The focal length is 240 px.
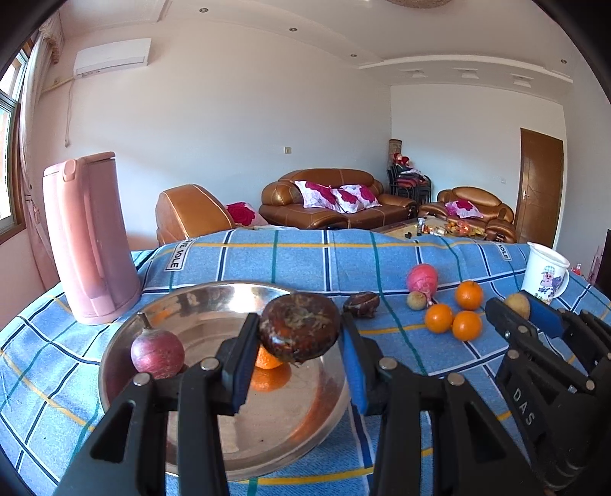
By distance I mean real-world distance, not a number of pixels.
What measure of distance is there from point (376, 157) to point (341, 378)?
435.2 cm

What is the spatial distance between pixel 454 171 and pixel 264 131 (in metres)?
3.198

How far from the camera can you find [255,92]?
7.101 feet

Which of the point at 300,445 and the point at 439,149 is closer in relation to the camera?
the point at 300,445

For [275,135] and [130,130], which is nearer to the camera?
[130,130]

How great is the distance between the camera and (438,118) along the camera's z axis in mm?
3092

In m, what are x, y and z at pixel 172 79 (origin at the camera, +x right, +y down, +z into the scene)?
(-1.270, -1.825, 1.543)

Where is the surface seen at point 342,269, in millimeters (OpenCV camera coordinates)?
(64, 13, 341)

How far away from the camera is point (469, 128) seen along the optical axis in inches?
106.58

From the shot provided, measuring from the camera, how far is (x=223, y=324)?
26.1cm

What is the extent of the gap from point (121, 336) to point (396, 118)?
504.8cm

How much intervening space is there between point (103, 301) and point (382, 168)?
4.543m

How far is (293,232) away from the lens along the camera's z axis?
0.378 metres

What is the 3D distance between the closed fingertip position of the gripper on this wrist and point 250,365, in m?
0.048

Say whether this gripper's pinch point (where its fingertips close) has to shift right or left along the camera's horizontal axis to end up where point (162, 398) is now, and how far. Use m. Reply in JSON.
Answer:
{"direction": "left", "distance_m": 0.046}

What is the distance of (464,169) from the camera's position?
9.940ft

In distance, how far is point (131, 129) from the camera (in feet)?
4.977

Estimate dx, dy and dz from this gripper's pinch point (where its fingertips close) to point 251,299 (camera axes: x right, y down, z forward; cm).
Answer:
(-5.7, 1.2, 14.8)

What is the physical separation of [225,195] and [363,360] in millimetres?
2569

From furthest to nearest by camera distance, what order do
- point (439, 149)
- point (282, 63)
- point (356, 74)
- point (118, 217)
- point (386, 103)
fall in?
point (386, 103) > point (439, 149) > point (356, 74) > point (282, 63) > point (118, 217)

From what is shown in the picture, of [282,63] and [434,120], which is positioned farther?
[434,120]

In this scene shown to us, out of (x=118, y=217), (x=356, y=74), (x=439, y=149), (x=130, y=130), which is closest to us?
(x=118, y=217)

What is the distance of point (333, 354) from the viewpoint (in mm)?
197

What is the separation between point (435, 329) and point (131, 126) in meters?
2.540

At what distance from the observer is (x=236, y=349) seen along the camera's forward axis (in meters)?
0.084

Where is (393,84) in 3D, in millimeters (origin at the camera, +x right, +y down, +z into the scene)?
(1896, -3540, 3390)

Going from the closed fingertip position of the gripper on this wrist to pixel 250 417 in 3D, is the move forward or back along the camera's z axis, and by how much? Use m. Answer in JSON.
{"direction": "forward", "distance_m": 0.025}
